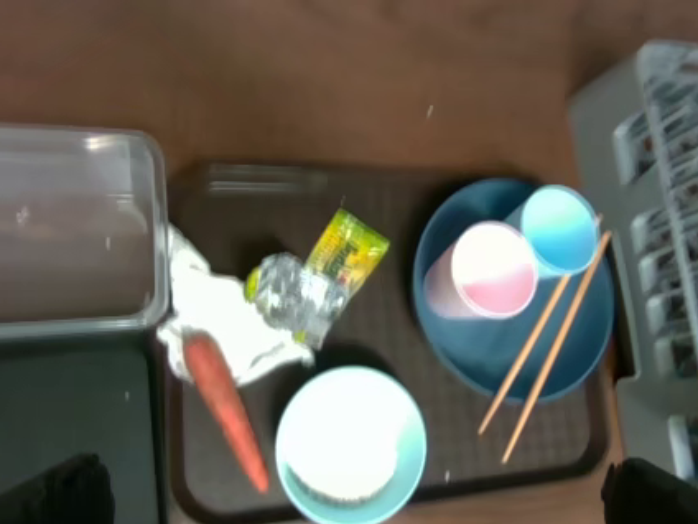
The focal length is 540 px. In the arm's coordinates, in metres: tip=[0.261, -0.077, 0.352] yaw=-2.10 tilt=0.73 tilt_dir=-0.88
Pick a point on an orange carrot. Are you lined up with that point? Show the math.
Orange carrot: at (206, 361)
Spot straight below the gripper: (226, 432)
Offset right in the image ≈ -0.018 m
Offset up in the image ≈ 0.053 m
Image right, in the arm's axes = (cos(yaw), sin(yaw)) = (cos(-2.10), sin(-2.10)) = (-0.505, -0.863)
Image up, in the arm's axes = (-sin(yaw), cos(yaw)) = (0.863, -0.505)
Move = offset right × image right + offset up × image up = -0.018 × (-0.505, -0.863) + 0.053 × (0.863, -0.505) = (0.055, -0.011) m
Goal = tip + move = (0.261, -0.077) + (0.055, -0.011) = (0.316, -0.088) m
Distance to move = √(0.055² + (-0.011)²) = 0.056 m
Lined up (within 0.02 m)? 0.056 ≥ 0.02, so no
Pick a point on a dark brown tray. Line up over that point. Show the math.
Dark brown tray: at (252, 211)
Spot straight below the gripper: (226, 432)
Offset right in the image ≈ 0.012 m
Offset up in the image ≈ 0.189 m
Image right, in the arm's axes = (cos(yaw), sin(yaw)) = (cos(-2.10), sin(-2.10)) = (-0.505, -0.863)
Image up, in the arm's axes = (-sin(yaw), cos(yaw)) = (0.863, -0.505)
Move = offset right × image right + offset up × image up = 0.012 × (-0.505, -0.863) + 0.189 × (0.863, -0.505) = (0.157, -0.106) m
Goal = tip + move = (0.261, -0.077) + (0.157, -0.106) = (0.418, -0.183) m
Distance to move = √(0.157² + (-0.106)²) = 0.189 m
Lined up already (within 0.02 m)? 0.189 ≥ 0.02, so no
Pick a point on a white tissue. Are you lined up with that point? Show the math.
White tissue: at (213, 312)
Spot straight below the gripper: (226, 432)
Offset right in the image ≈ -0.016 m
Offset up in the image ≈ 0.094 m
Image right, in the arm's axes = (cos(yaw), sin(yaw)) = (cos(-2.10), sin(-2.10)) = (-0.505, -0.863)
Image up, in the arm's axes = (-sin(yaw), cos(yaw)) = (0.863, -0.505)
Move = offset right × image right + offset up × image up = -0.016 × (-0.505, -0.863) + 0.094 × (0.863, -0.505) = (0.089, -0.034) m
Goal = tip + move = (0.261, -0.077) + (0.089, -0.034) = (0.350, -0.111) m
Distance to move = √(0.089² + (-0.034)²) = 0.095 m
Lined up (within 0.02 m)? 0.095 ≥ 0.02, so no
